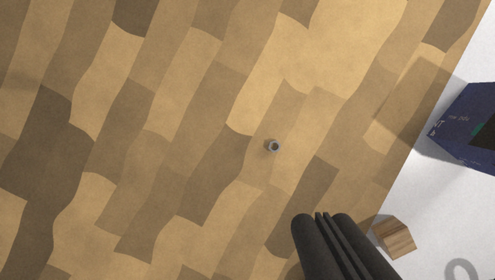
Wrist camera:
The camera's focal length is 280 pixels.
how far away is pixel 252,77 from the cube at 394,238
Give it in millimeters.
Answer:
237
Quick check: how far is the nut at 276,148 from pixel 427,178 (millimeters)?
Answer:
186
what depth is the nut at 276,148 at
Give it in millimeters.
Answer:
320
